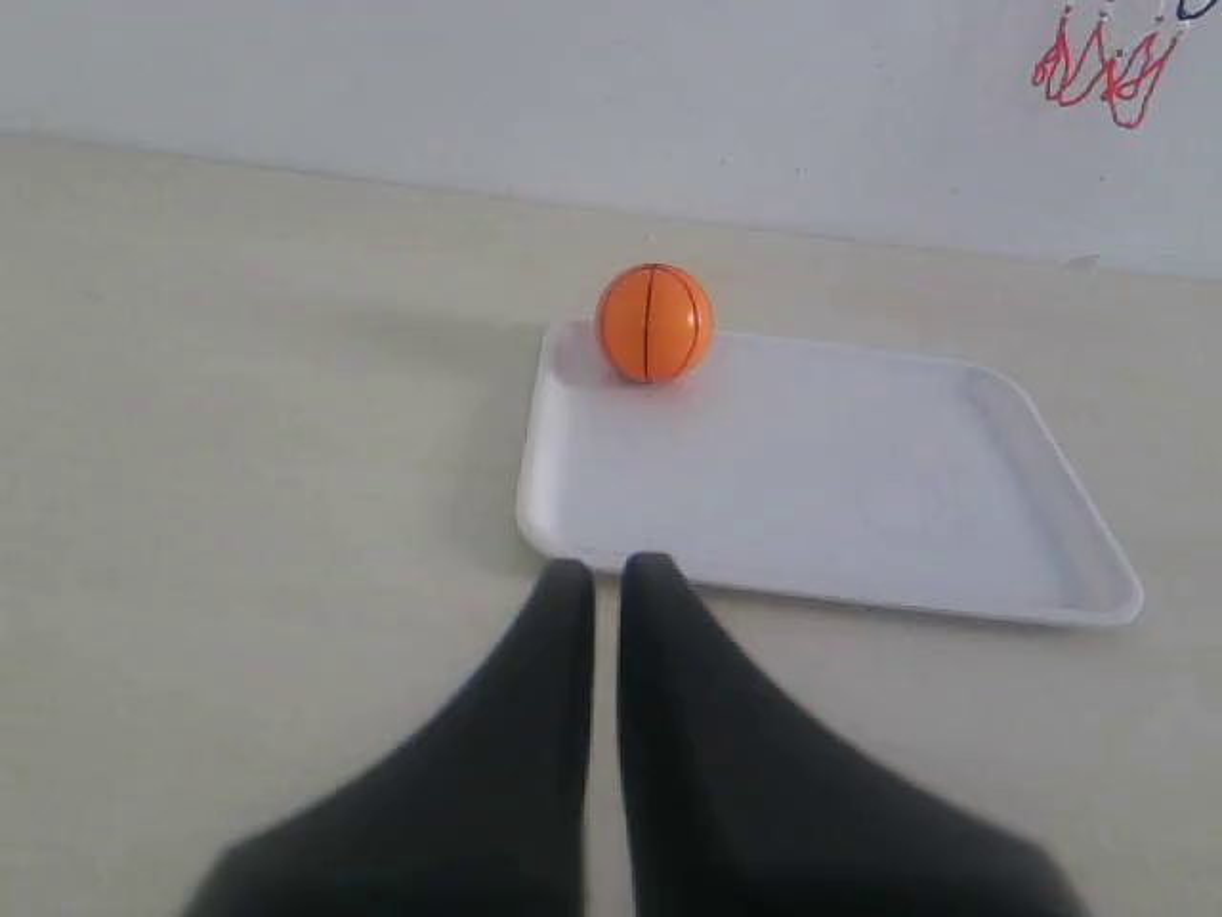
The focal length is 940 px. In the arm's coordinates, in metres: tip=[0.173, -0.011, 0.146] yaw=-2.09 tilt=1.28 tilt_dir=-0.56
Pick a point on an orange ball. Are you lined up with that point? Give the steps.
Orange ball: at (653, 321)
Going straight down, the gripper lands: below the image
Error right in the image ≈ 0.039 m
Error up in the image ≈ 0.313 m
Image right, in the arm's axes = (cos(yaw), sin(yaw)) = (cos(-2.09), sin(-2.09)) = (-0.496, -0.868)
Image up, in the arm's axes = (-sin(yaw), cos(yaw)) = (0.868, -0.496)
Move = error right × image right + error up × image up = 0.039 × (-0.496, -0.868) + 0.313 × (0.868, -0.496) = (0.252, -0.189) m
Target = tip + move = (0.173, -0.011) + (0.252, -0.189) = (0.425, -0.200) m
Length of the move = √(0.252² + (-0.189)²) = 0.315 m
Lined up (within 0.02 m)? 0.315 ≥ 0.02, so no
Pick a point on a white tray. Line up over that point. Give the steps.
White tray: at (860, 495)
Going straight down, the gripper lands: below the image
Error right in the image ≈ 0.140 m
Error up in the image ≈ 0.248 m
Image right, in the arm's axes = (cos(yaw), sin(yaw)) = (cos(-2.09), sin(-2.09)) = (-0.496, -0.868)
Image up, in the arm's axes = (-sin(yaw), cos(yaw)) = (0.868, -0.496)
Move = error right × image right + error up × image up = 0.140 × (-0.496, -0.868) + 0.248 × (0.868, -0.496) = (0.146, -0.245) m
Target = tip + move = (0.173, -0.011) + (0.146, -0.245) = (0.319, -0.256) m
Length of the move = √(0.146² + (-0.245)²) = 0.285 m
Lined up before moving (within 0.02 m)? 0.285 ≥ 0.02, so no
